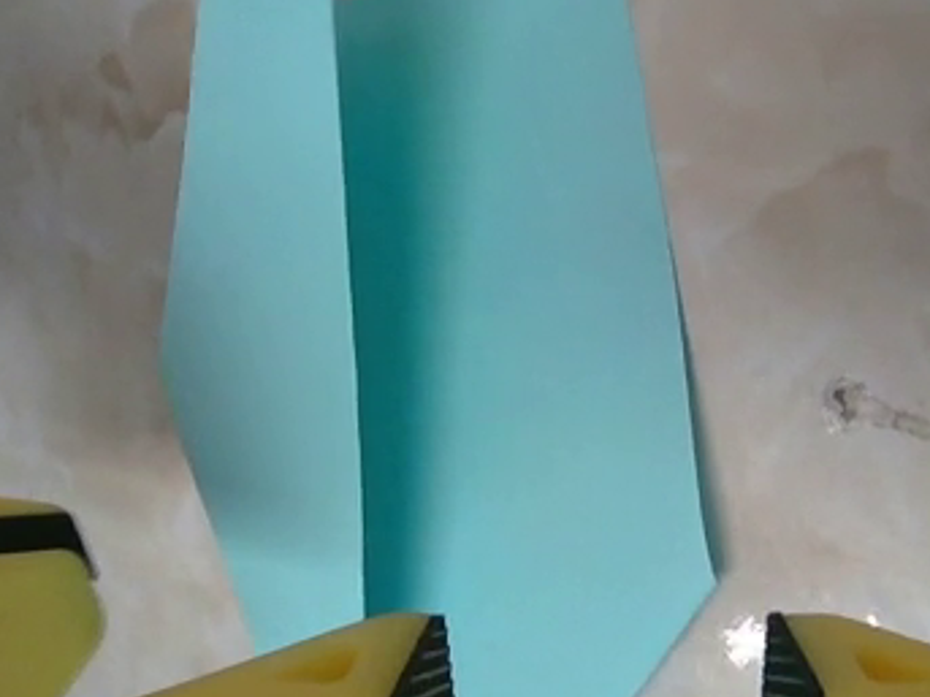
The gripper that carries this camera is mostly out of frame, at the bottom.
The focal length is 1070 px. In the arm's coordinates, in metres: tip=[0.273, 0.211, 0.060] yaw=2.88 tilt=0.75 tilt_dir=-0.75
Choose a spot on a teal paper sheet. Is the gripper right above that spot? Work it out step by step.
Teal paper sheet: pixel (527, 481)
Spot straight below the gripper: (863, 508)
Gap right in the image ≈ -0.056 m
Gap up in the image ≈ -0.008 m, ignoring height (the point only appears above the landing spot because of the viewpoint)
Image right, in the arm's axes = (cos(yaw), sin(yaw)) = (cos(2.88), sin(2.88)) = (-0.966, 0.259)
Image up, in the arm's axes = (-sin(yaw), cos(yaw)) = (-0.259, -0.966)
Move = gap right · image right + gap up · image up = -0.056 · (-0.966, 0.259) + (-0.008) · (-0.259, -0.966) = (0.056, -0.007) m
Goal = tip + move = (0.273, 0.211) + (0.056, -0.007) = (0.329, 0.204) m
Length of the move = √(0.056² + (-0.007)²) = 0.056 m
Lined up (within 0.02 m)? 0.056 ≥ 0.02, so no
